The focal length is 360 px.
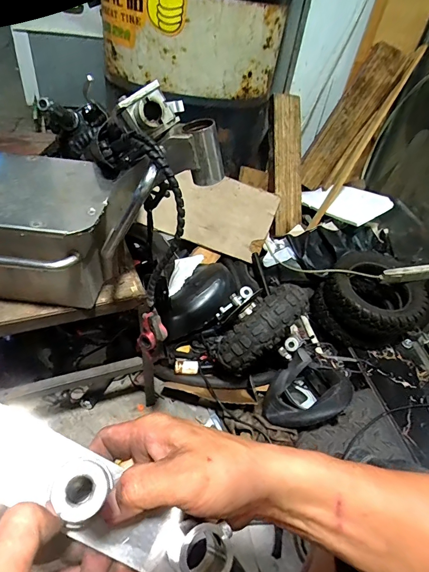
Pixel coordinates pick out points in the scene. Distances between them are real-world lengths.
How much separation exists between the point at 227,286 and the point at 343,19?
0.936 metres

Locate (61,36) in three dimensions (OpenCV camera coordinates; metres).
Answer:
(-0.581, -0.947, 1.375)

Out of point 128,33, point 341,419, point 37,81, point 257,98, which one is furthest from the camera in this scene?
point 37,81

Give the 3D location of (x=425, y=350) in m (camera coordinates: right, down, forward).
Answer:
(0.610, 0.187, 1.048)

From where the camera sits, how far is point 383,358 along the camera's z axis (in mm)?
1019

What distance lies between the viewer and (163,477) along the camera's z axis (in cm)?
21.9

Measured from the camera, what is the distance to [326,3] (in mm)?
1107

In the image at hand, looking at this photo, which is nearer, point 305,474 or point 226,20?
point 305,474

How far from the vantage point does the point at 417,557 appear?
250mm

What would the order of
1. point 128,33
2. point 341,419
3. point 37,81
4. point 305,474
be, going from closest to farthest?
point 305,474, point 341,419, point 128,33, point 37,81

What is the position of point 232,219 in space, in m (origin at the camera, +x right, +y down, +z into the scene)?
(0.059, -0.217, 1.182)

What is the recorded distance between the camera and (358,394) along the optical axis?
936mm

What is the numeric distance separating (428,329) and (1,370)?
1.181 m

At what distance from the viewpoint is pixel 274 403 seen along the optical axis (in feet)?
2.864

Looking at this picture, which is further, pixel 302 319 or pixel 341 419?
pixel 302 319

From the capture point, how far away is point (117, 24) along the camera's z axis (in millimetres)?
1005

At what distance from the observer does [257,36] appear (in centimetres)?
100.6

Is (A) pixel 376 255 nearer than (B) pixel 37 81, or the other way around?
(A) pixel 376 255

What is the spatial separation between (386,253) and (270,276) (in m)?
0.359

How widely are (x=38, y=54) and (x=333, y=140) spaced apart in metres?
1.185

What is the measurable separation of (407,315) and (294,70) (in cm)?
88.5

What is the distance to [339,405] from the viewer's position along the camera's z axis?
0.832m

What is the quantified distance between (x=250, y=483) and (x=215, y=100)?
106.6 cm
